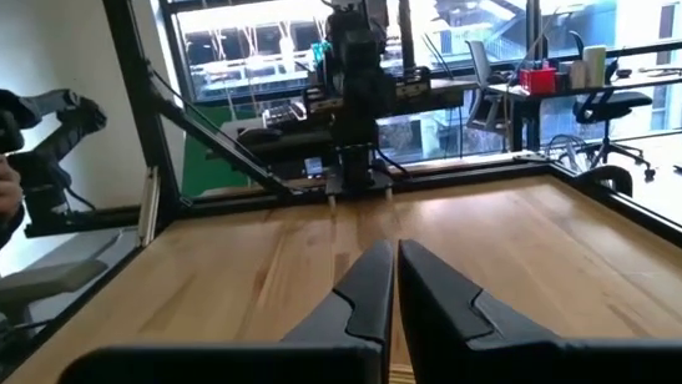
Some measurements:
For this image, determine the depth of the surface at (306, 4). 331.3 cm
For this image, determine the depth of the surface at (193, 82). 350.9 cm
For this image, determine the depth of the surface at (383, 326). 6.3 cm
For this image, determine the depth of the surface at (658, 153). 324.4 cm
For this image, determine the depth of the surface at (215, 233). 69.3 cm
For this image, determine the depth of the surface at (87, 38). 305.6 cm
